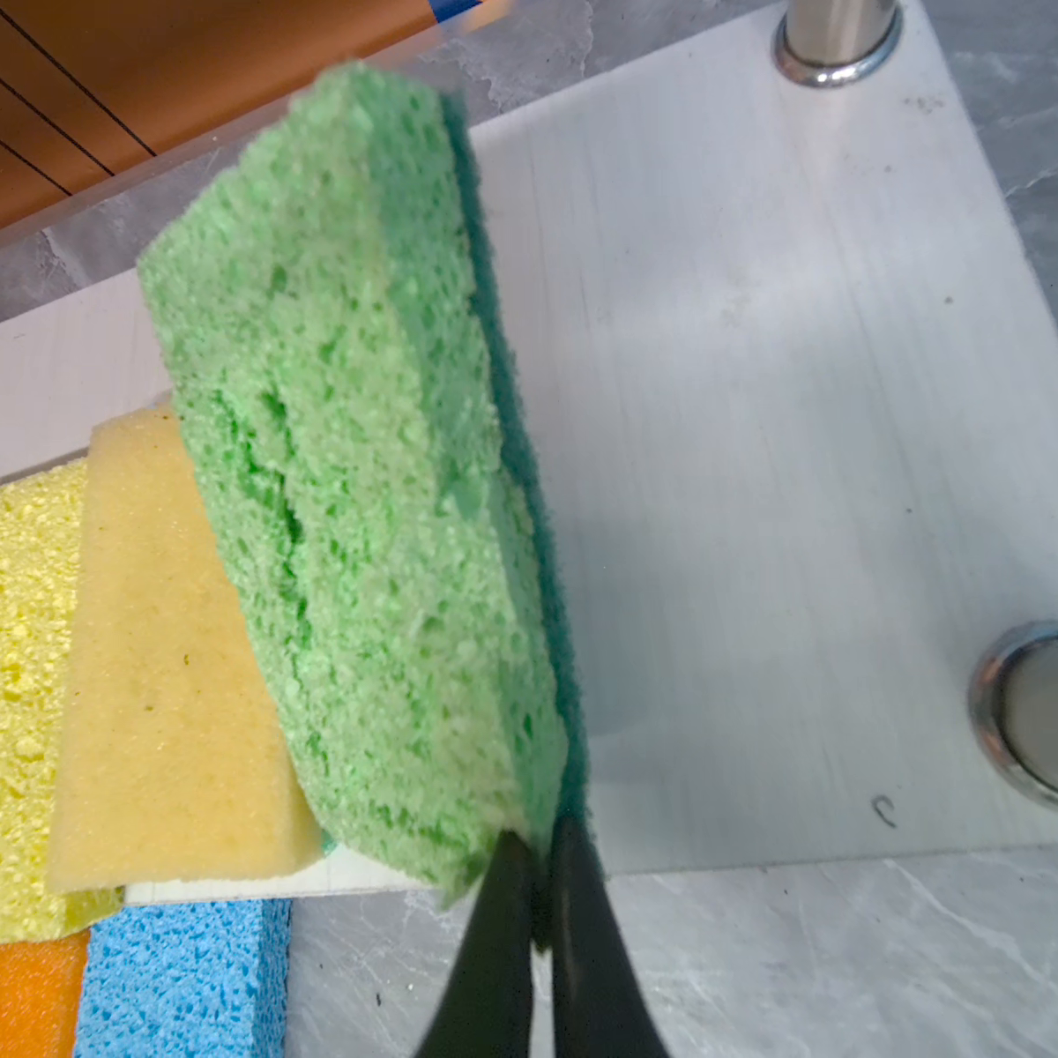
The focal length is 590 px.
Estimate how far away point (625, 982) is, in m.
0.06
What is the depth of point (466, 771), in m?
0.09
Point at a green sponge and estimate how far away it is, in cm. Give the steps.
Position in the image: (356, 477)
Opposite edges: (287, 115), (426, 883)
Size in the image = √((426 - 287)² + (883 - 115)²) = 780 px
Real size ≈ 10.9 cm
Distance from the camera = focal length · real size / size in the image = 590 · 10.9 / 780 = 8.2 cm
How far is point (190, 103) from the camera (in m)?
0.35
